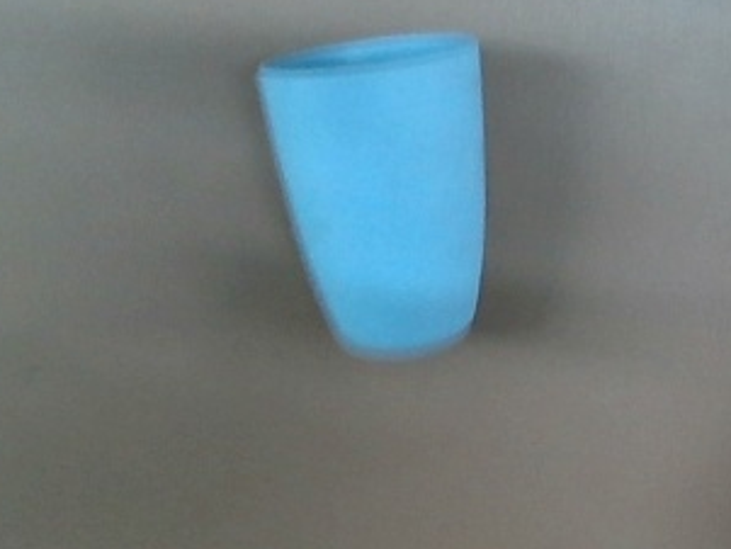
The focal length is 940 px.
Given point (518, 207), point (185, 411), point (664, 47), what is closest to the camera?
point (664, 47)

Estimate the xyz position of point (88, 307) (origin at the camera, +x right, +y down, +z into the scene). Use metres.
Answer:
(-0.116, 0.014, 0.416)

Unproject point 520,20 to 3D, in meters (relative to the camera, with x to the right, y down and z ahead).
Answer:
(0.059, -0.095, 0.349)

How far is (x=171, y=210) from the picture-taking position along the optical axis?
39.7cm

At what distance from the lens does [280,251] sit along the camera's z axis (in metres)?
0.392

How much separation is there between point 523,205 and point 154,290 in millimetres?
159

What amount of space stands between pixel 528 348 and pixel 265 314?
110 mm

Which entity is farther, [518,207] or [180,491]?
[180,491]

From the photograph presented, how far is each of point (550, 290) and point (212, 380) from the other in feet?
0.493

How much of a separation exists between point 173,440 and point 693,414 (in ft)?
0.739

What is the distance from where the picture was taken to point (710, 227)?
1.165ft

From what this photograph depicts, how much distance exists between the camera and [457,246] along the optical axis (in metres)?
0.326

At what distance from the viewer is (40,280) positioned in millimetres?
417

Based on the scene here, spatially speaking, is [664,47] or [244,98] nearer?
[664,47]

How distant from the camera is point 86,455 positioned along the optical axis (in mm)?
436

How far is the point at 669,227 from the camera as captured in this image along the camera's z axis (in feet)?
1.176

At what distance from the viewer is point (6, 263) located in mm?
417

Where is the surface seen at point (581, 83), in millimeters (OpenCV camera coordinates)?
(82, -72, 351)

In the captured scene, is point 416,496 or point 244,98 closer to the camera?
point 244,98

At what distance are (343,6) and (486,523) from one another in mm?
225

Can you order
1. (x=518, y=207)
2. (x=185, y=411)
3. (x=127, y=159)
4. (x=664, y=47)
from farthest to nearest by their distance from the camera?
(x=185, y=411) > (x=127, y=159) > (x=518, y=207) > (x=664, y=47)

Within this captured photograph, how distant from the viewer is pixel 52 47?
1.270 feet

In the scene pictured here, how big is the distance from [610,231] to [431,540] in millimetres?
160
